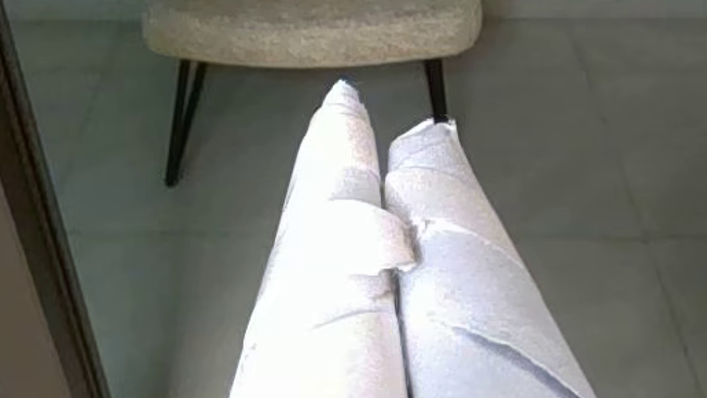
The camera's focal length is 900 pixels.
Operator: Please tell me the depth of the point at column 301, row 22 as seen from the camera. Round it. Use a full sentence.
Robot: The photo places the point at column 301, row 22 at a depth of 5 ft.
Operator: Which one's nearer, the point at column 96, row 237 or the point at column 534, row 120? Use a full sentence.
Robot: Between the point at column 96, row 237 and the point at column 534, row 120, the lens is nearest to the point at column 96, row 237.
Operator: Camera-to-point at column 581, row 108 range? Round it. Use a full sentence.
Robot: The scene depth at the point at column 581, row 108 is 7 ft.
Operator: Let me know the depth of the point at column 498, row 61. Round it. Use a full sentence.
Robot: Relative to the camera, the point at column 498, row 61 sits at a depth of 7 ft.
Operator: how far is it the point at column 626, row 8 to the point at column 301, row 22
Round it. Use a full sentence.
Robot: The segment joining the point at column 626, row 8 and the point at column 301, row 22 has a length of 3 ft.
